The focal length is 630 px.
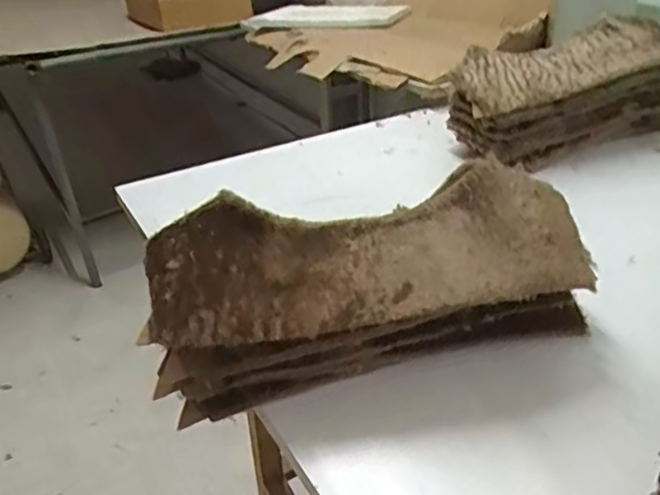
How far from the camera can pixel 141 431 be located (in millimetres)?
1390

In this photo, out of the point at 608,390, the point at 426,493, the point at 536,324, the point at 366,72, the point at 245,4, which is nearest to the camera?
the point at 426,493

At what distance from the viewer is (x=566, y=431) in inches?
17.85

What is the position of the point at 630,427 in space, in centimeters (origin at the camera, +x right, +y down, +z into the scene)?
(21.9, 13.2, 45.2)

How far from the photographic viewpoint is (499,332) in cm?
52.1

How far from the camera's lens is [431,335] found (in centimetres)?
50.4

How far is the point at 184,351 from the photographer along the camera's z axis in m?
0.45

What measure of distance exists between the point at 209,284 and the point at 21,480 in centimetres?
109.2

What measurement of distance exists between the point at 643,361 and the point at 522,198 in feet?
0.55

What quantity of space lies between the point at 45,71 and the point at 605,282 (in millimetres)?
1471

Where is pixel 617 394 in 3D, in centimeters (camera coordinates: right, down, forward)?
(22.3, 11.4, 48.0)

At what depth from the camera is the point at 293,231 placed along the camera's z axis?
1.694 feet

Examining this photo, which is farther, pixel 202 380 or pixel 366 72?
pixel 366 72

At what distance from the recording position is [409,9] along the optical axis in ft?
4.85

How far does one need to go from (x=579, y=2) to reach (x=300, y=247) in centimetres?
86.2

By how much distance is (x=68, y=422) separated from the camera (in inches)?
55.97

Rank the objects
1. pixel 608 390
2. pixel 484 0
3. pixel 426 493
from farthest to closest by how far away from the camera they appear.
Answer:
pixel 484 0
pixel 608 390
pixel 426 493

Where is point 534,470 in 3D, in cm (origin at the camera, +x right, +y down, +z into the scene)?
(14.1, 15.4, 43.0)

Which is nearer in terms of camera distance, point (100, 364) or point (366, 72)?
point (366, 72)

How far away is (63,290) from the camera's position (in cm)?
177.5

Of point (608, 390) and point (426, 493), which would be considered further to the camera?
point (608, 390)

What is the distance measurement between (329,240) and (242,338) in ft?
0.38

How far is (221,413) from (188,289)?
0.10 meters
